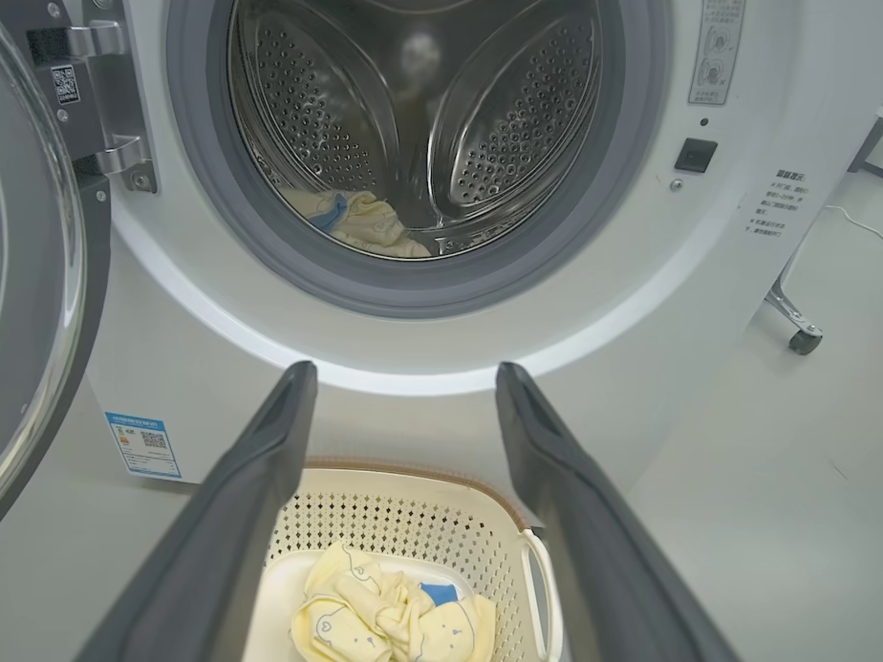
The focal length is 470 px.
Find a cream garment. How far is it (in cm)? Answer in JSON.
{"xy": [369, 620], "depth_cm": 43.2}
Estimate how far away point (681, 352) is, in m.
0.403
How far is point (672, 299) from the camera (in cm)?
37.1
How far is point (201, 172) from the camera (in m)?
0.352
